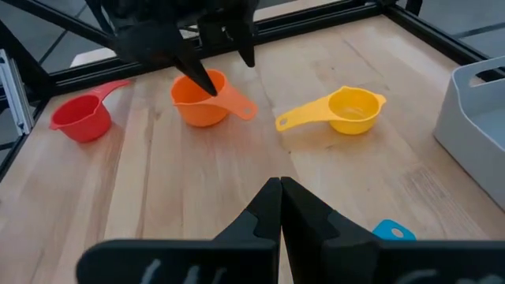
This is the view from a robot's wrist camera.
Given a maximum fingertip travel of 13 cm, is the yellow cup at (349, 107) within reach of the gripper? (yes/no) no
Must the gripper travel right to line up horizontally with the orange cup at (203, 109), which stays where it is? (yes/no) no
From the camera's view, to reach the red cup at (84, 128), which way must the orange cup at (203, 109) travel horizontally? left
